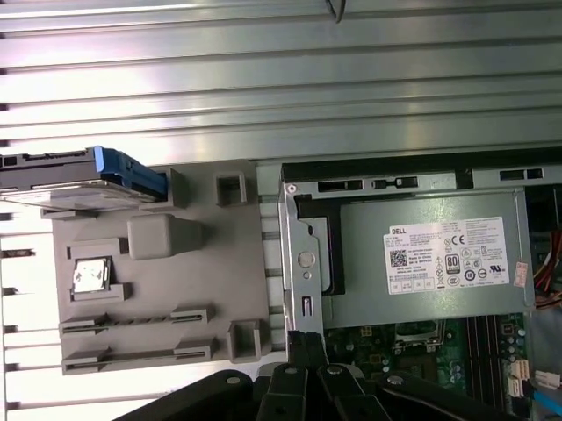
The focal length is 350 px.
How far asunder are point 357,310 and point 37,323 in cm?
34.7

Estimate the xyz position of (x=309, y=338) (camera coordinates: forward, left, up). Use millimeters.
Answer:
(146, -12, -52)

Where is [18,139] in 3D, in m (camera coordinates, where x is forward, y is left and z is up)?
(0.373, 0.286, 0.083)

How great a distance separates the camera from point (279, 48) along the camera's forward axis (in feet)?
1.26

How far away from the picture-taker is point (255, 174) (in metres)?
0.37

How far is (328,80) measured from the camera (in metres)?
0.38

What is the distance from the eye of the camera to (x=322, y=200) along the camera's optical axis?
0.21 metres

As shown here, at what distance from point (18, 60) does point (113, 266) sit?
25.0 centimetres

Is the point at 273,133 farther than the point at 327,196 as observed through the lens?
Yes

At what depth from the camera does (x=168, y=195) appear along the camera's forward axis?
0.33 meters

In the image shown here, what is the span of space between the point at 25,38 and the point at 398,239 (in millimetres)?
441

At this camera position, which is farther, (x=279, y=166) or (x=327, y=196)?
(x=279, y=166)

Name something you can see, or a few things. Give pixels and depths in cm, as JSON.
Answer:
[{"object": "white sticker", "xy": [447, 254], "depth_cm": 21.6}, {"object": "grey power supply", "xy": [362, 299], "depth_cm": 21.4}]

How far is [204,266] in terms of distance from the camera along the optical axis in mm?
364

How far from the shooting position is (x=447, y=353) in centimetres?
35.2

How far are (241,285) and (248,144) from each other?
15.2cm

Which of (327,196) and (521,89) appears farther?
(521,89)

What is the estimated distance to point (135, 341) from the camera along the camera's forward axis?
14.16 inches
